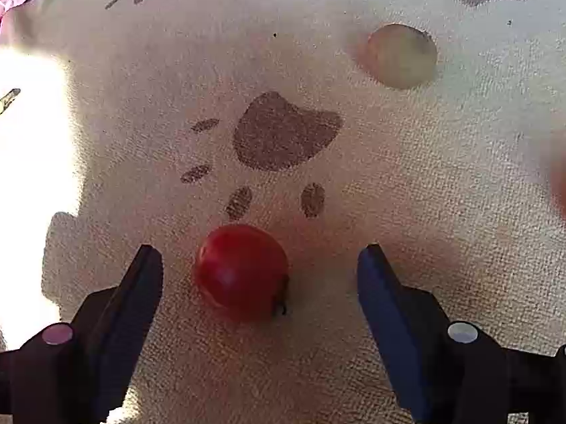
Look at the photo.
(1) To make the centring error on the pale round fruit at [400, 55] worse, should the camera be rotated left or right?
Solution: Left
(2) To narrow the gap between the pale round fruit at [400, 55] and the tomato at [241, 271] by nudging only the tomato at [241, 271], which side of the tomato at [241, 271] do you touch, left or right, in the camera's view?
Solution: Left
